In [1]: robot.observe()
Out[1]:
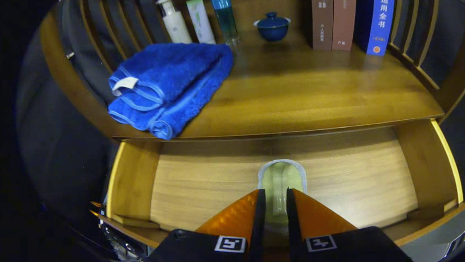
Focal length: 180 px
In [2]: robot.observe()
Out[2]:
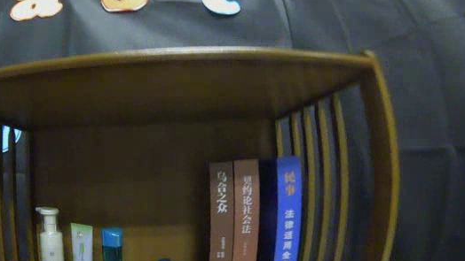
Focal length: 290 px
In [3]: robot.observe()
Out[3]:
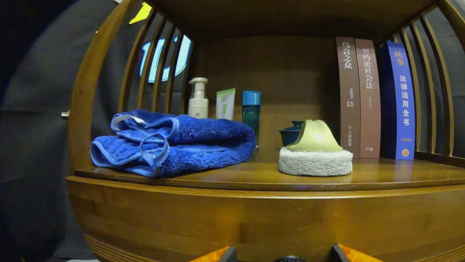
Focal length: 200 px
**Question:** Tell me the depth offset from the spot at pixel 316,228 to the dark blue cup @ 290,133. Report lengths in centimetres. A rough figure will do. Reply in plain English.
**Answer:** About 25 cm further away.

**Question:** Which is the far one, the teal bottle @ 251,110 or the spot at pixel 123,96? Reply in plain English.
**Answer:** The farther one is the teal bottle @ 251,110.

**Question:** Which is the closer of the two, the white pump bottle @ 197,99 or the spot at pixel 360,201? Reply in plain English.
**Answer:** That would be the spot at pixel 360,201.

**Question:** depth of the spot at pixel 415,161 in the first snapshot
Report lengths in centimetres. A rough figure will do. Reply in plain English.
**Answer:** It's about 16 cm away.

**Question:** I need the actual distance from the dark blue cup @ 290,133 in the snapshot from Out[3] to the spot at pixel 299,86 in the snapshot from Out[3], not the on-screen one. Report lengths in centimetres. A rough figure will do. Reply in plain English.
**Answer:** 18 cm or so.

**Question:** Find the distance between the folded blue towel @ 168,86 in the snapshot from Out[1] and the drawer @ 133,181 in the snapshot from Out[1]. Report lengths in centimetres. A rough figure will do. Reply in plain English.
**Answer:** Close to 20 cm.

